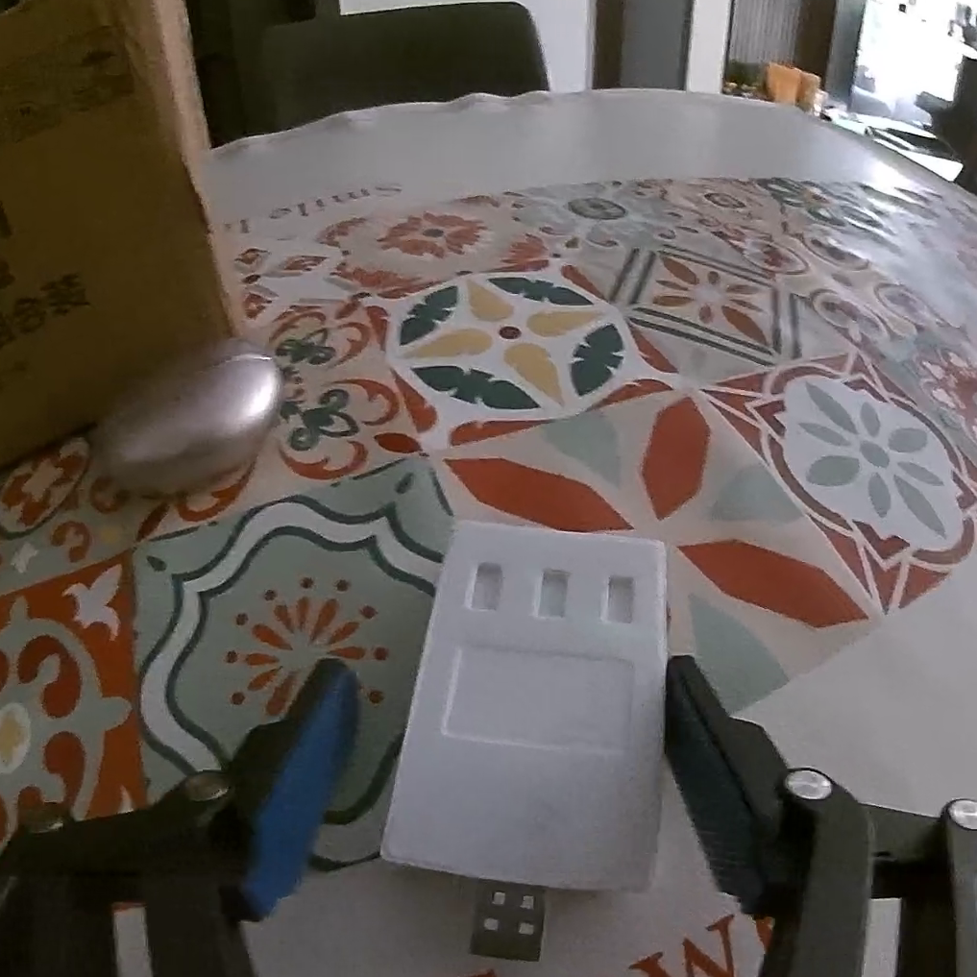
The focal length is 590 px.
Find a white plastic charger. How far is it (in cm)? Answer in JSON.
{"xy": [529, 763], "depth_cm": 9.9}
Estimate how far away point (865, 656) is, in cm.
12.6
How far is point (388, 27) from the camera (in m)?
0.541
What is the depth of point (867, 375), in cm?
19.7
